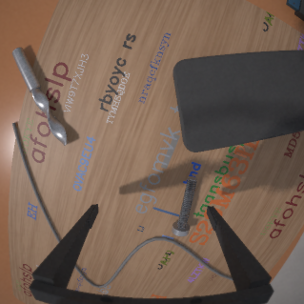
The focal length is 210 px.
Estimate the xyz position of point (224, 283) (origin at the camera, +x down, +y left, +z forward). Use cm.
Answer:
(15.7, -8.2, 20.5)

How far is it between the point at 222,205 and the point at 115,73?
0.140 metres

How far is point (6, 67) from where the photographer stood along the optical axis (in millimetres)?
146

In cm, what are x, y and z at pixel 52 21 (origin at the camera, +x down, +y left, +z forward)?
(-10.4, 8.3, 13.4)

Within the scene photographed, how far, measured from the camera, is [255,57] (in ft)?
0.431

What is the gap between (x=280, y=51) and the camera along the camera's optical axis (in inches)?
5.08

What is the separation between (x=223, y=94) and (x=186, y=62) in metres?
0.035

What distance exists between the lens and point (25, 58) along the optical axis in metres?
0.136

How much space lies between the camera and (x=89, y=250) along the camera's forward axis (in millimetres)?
193

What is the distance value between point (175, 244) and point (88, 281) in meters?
0.115

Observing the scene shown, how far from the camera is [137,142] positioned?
0.525ft

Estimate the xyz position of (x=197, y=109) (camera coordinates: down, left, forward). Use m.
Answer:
(-0.030, -0.032, 0.144)

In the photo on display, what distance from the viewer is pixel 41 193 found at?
17.7 cm

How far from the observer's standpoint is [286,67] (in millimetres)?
132

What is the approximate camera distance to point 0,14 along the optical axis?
131 millimetres

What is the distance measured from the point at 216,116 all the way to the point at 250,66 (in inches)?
1.84
